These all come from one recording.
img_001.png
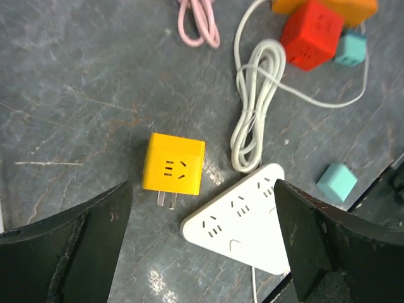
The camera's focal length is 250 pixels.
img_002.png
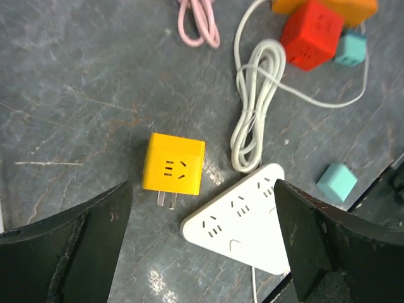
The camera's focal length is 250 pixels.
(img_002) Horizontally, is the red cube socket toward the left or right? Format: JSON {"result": "right"}
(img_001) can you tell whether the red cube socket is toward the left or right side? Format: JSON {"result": "right"}
